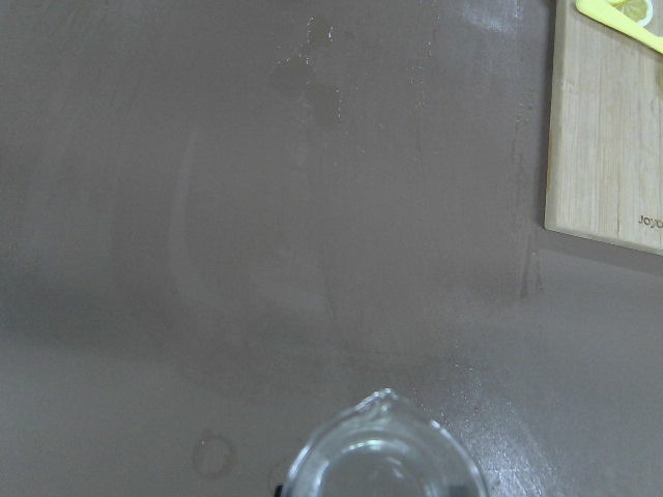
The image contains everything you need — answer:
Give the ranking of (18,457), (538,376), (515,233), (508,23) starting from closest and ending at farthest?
(18,457) < (538,376) < (515,233) < (508,23)

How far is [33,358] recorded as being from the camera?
34.4 centimetres

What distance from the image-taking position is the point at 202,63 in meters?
0.419

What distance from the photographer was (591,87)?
1.540 ft

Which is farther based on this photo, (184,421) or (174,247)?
(174,247)

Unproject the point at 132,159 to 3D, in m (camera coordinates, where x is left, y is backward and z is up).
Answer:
(0.163, -0.389, 0.071)

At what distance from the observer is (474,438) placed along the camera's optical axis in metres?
0.388

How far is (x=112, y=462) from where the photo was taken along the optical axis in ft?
1.107

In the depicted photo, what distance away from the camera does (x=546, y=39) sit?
0.494 metres

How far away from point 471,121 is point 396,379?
25.0cm

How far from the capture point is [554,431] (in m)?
0.401

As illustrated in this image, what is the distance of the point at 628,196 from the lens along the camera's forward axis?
0.448 meters

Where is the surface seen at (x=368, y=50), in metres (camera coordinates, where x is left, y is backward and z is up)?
(-0.034, -0.453, 0.186)

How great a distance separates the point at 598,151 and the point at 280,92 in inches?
11.95

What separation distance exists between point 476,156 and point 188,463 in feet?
1.160

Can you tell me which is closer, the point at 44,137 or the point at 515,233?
the point at 44,137

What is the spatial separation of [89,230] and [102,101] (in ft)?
0.361
